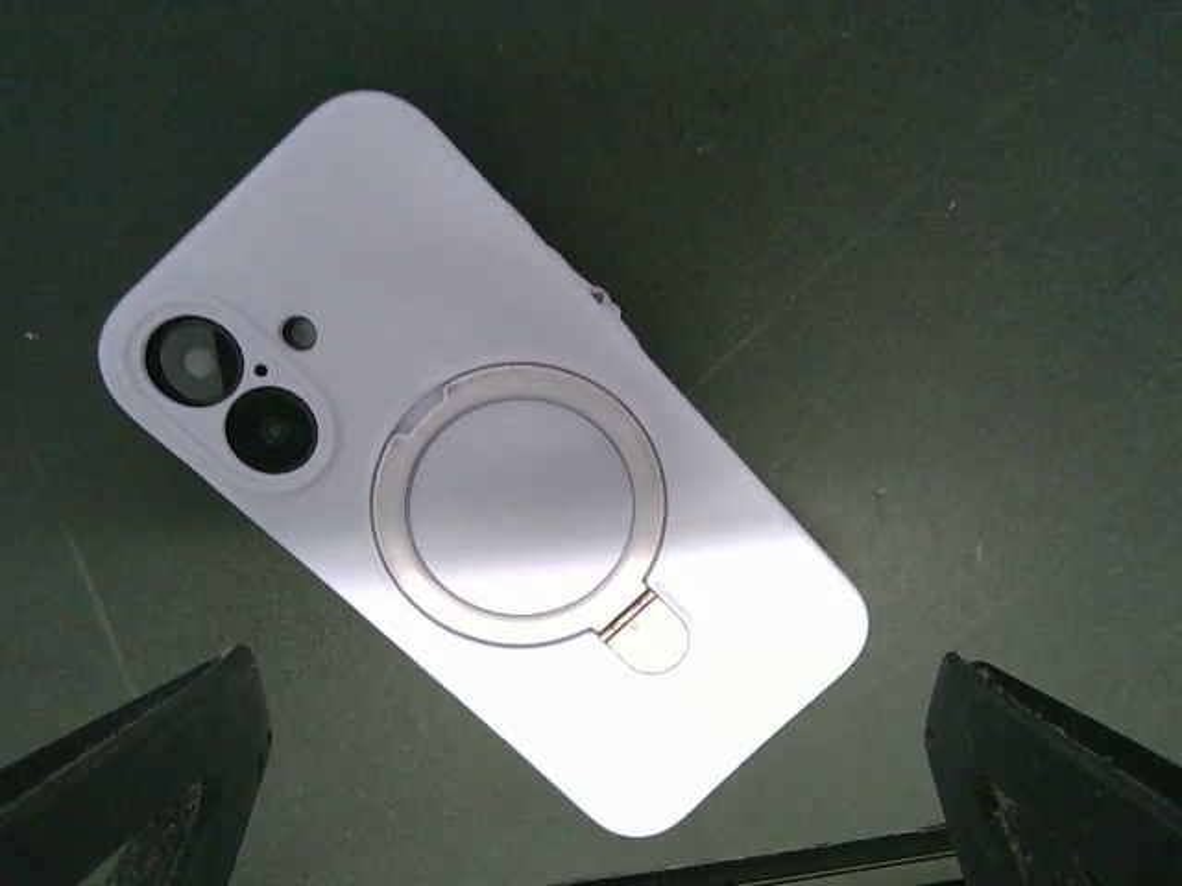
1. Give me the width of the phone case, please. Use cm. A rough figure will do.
Around 8 cm.
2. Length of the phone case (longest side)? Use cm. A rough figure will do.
Around 15 cm.
